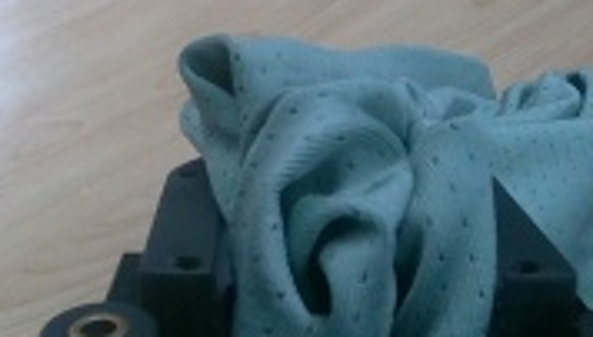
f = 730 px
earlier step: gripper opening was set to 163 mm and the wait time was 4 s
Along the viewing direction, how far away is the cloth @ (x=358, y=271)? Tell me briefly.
Somewhere near 8.0 centimeters.
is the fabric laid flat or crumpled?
crumpled and bunched up
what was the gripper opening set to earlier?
it was set to 163 mm.
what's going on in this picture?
a teal piece of fabric with little holes is bunched up between the black jaws of a gripper, above a light wood-look surface.
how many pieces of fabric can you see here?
there's just one piece of fabric.
